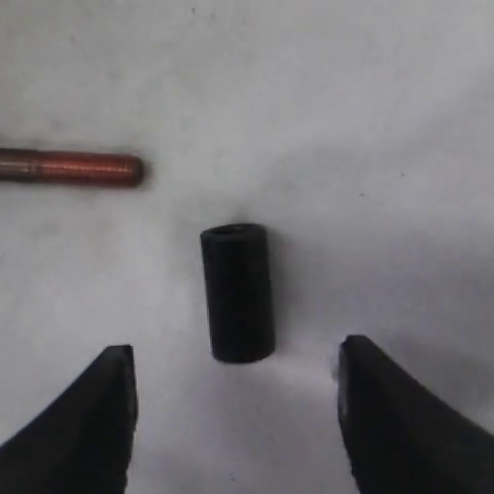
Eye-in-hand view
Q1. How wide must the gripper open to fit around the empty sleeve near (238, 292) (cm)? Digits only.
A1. 1.7

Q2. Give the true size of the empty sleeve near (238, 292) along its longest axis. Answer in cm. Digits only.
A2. 3.6

